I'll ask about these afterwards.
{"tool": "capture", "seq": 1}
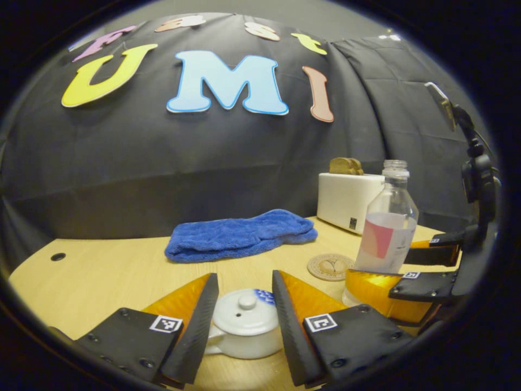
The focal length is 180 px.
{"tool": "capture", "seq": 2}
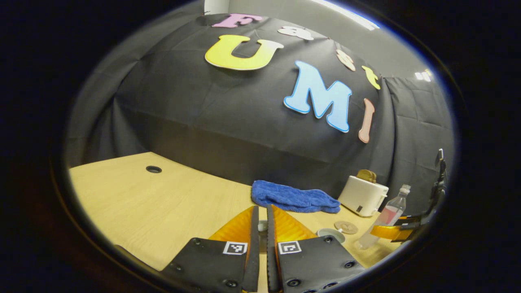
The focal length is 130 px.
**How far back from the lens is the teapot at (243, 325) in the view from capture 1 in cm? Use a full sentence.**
Relative to the camera, the teapot at (243, 325) in the view from capture 1 sits at a depth of 9.1 centimetres.

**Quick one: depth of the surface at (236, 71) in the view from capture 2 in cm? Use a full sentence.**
Seen from the camera, the surface at (236, 71) in the view from capture 2 lies at a depth of 45.4 centimetres.

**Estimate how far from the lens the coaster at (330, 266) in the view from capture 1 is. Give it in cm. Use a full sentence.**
The coaster at (330, 266) in the view from capture 1 appears at a camera distance of 27.6 centimetres.

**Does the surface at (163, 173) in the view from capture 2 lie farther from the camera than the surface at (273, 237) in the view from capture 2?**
Yep

